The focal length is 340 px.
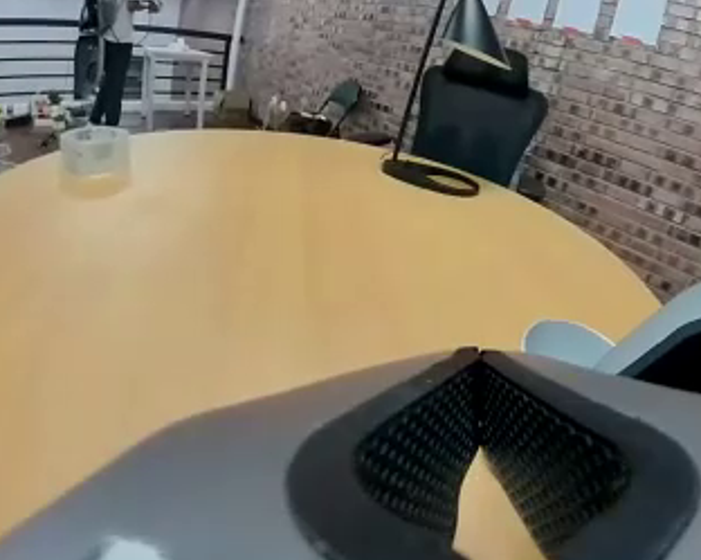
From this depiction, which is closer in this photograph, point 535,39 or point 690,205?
point 690,205

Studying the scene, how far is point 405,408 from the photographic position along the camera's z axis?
0.09m

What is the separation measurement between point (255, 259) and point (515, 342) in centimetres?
28.2

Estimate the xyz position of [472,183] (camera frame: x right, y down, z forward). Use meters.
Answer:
(0.264, -0.210, 0.696)

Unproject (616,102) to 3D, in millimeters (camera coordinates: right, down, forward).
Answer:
(1093, -724, 987)

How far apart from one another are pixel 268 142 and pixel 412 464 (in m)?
0.81

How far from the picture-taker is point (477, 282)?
0.39m

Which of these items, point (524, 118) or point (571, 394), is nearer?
point (571, 394)

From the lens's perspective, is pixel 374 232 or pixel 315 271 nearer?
pixel 315 271

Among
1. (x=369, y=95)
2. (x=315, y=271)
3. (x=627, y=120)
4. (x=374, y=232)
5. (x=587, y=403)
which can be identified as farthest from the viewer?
(x=369, y=95)

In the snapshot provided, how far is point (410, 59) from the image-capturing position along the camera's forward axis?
186.7cm

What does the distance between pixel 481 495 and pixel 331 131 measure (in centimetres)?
245.1

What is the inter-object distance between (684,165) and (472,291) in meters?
1.32

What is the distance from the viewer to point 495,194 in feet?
2.21

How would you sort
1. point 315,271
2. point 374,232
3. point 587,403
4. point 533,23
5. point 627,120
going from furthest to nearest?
1. point 533,23
2. point 627,120
3. point 374,232
4. point 315,271
5. point 587,403

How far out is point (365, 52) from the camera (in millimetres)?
2187

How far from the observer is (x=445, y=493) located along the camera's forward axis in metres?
0.10

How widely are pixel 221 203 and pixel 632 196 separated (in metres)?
1.50

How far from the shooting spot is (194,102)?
361.1cm

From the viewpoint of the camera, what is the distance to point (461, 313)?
339mm

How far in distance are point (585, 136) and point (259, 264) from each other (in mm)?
1484

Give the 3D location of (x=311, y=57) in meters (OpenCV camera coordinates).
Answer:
(-0.478, -1.949, 2.752)

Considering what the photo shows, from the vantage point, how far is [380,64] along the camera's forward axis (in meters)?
2.09
